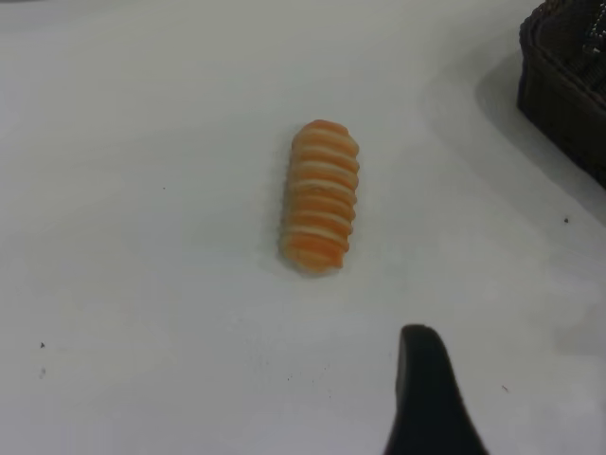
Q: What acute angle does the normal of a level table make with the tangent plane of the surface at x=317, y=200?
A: 85 degrees.
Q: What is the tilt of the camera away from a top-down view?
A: 27 degrees.
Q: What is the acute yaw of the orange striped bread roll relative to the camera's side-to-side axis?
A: 84 degrees.
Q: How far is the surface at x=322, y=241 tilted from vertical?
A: 72 degrees.
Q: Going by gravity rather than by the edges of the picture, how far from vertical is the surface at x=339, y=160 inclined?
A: 71 degrees.
